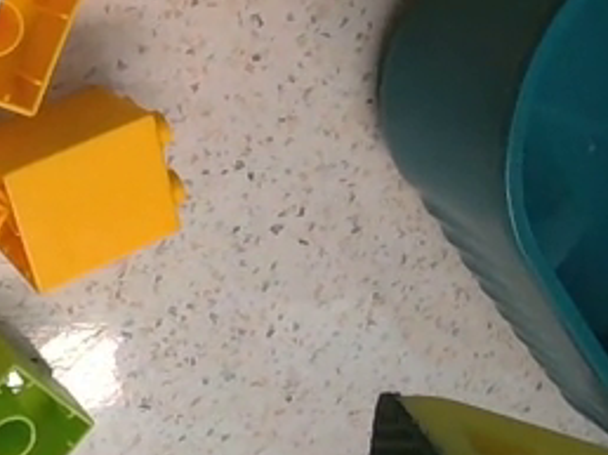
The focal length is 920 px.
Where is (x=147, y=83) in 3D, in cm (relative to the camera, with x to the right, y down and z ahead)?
(-4.2, -3.8, 24.0)

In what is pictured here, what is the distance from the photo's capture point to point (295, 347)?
30.6 cm

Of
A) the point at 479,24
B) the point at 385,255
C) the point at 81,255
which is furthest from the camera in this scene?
the point at 385,255

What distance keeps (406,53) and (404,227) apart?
6.8 cm

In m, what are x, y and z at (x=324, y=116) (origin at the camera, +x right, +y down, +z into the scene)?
(0.006, -0.034, 0.281)

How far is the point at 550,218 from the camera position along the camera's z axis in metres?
0.358

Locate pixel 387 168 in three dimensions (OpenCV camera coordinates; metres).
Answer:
(0.026, -0.020, 0.304)

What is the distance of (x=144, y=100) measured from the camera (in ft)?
0.790

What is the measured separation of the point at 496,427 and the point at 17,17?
143mm

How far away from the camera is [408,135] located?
0.276 meters

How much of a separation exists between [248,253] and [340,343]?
0.055 meters

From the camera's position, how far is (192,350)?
0.280 m

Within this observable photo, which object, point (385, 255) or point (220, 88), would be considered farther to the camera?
point (385, 255)

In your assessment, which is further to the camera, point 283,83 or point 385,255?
point 385,255

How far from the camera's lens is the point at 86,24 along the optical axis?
0.729 feet

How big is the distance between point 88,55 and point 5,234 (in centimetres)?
5.1

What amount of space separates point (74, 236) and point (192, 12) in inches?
2.83

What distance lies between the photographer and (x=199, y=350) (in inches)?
11.08

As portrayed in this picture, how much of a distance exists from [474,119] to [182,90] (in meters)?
0.077

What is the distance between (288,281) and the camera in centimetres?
29.4

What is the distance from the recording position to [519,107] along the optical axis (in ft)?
0.759

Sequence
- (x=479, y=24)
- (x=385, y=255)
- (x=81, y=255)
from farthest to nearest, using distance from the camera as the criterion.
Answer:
(x=385, y=255), (x=479, y=24), (x=81, y=255)
